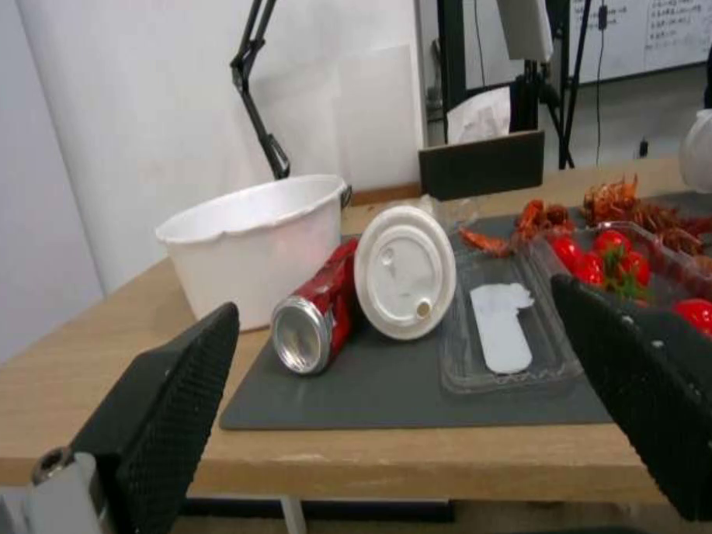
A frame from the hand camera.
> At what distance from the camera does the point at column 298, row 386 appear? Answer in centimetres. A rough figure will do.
Around 32 centimeters.
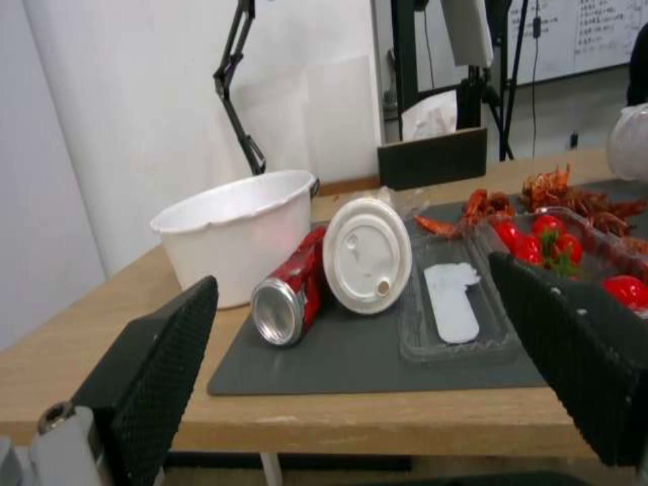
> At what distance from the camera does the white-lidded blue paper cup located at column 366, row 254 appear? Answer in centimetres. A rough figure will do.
Around 33 centimeters.
